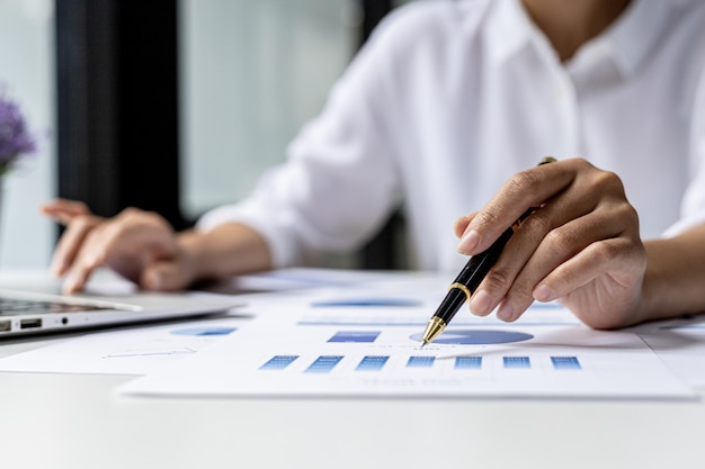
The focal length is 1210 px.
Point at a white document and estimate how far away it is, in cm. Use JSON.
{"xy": [418, 368], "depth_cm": 59.3}
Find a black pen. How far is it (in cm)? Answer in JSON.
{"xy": [471, 278], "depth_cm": 66.4}
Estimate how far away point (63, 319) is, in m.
0.73
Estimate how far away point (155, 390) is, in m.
0.56
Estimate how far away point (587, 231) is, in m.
0.68
